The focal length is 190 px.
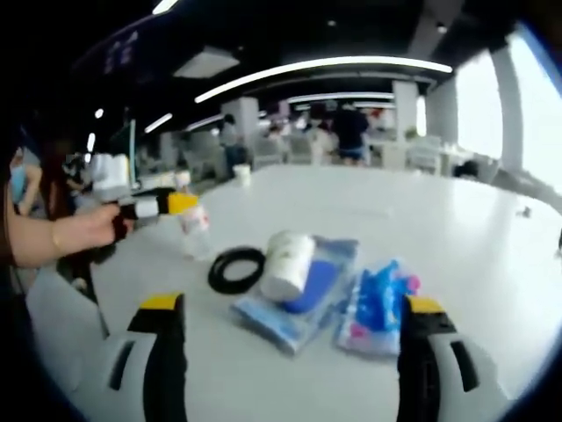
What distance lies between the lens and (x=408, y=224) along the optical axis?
1.291 ft

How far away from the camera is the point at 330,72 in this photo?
156.30 inches

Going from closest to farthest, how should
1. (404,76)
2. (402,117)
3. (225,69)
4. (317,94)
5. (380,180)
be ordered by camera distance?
(380,180) → (225,69) → (404,76) → (402,117) → (317,94)

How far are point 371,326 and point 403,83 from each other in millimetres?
6027

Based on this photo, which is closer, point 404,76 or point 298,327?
point 298,327

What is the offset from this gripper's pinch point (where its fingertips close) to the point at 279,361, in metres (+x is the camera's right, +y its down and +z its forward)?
(-0.022, 0.110, 0.034)

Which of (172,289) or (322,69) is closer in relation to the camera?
(172,289)

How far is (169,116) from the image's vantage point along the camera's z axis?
14.158 feet

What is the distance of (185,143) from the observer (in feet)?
16.107

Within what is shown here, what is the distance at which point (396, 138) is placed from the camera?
4379 mm

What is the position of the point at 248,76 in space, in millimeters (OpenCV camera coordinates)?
(-990, -3342, 3518)

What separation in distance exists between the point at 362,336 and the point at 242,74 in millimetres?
5007

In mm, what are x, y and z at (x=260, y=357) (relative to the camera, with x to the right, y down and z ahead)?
(-33, 165, 168)

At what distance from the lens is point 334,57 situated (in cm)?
280.0

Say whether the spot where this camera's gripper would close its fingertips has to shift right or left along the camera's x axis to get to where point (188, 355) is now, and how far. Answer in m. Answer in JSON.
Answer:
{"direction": "left", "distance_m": 0.139}

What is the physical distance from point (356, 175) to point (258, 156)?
2483mm

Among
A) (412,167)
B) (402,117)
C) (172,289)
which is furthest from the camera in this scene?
(402,117)

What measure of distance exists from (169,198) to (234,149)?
3.525m

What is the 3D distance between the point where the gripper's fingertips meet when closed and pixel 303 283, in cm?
9.7

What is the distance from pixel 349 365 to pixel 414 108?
19.296ft

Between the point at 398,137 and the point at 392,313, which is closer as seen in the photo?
the point at 392,313

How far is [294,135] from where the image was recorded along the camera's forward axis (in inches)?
102.75

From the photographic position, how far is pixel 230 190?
782 mm

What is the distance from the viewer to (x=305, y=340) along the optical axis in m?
0.178

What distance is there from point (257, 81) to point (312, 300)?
6.150 metres

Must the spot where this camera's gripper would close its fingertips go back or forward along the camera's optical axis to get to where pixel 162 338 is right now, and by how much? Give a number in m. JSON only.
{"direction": "back", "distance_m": 0.074}

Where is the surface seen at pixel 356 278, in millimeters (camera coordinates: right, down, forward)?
(104, 97, 261)
